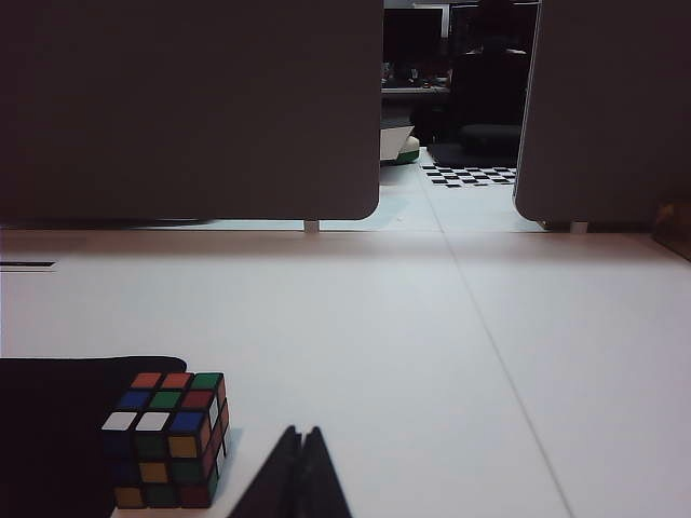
I'd like the distance from the camera to the surface at (305, 159). (Unit: centimeters) Leave out the unit. 69.4
Need depth of the surface at (395, 250) from the camera. (Unit: centimeters) Leave out the unit. 68.2
What's the depth of the surface at (573, 382) in this frame? (Unit: centimeters) Leave out the unit. 41.1
Which is nearer in depth, the surface at (443, 64) or the surface at (571, 264)? surface at (571, 264)
Say the depth of the surface at (492, 182). (Unit: centimeters) Leave out the unit. 103.5
